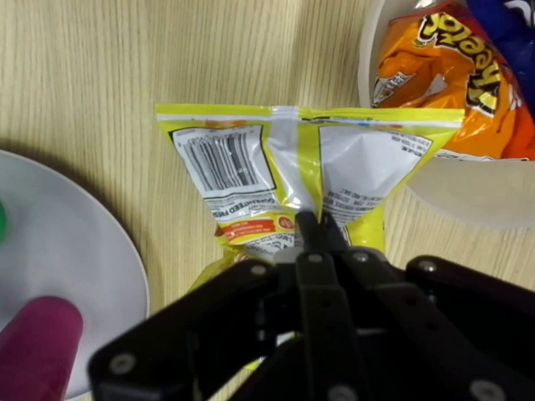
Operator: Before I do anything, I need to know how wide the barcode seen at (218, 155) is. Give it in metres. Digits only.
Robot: 0.023
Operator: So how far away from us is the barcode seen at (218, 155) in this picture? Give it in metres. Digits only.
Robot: 0.159
